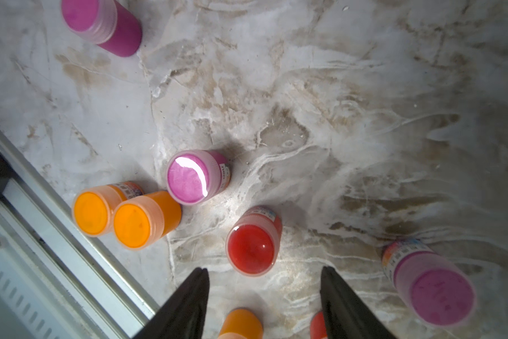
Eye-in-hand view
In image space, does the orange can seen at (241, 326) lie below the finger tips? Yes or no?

Yes

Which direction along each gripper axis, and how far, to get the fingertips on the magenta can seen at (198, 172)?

1.7 in to the left, 1.3 in up and 1.6 in forward

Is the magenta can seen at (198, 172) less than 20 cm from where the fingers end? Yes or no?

Yes

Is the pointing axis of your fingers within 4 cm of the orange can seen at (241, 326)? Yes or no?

No

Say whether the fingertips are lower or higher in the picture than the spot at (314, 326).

Higher

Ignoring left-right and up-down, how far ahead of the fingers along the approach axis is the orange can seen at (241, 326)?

~0.6 in

